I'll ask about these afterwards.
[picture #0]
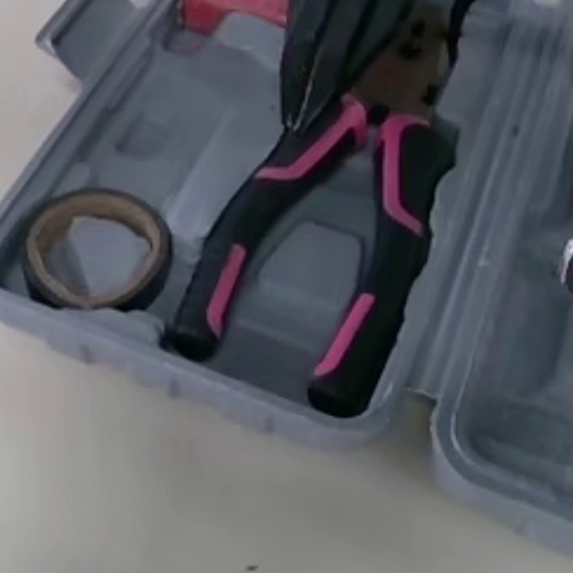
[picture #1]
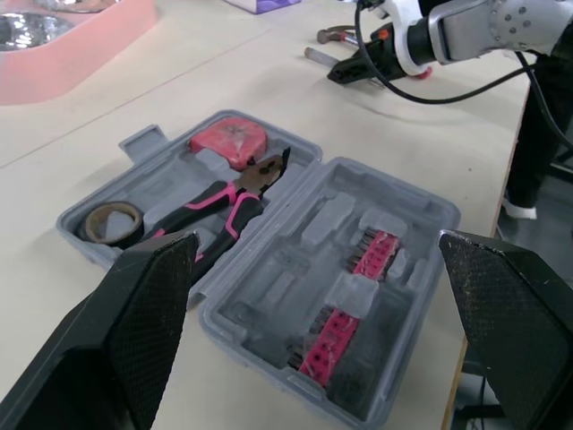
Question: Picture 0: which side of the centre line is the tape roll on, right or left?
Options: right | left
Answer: left

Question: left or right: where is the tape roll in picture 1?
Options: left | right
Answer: left

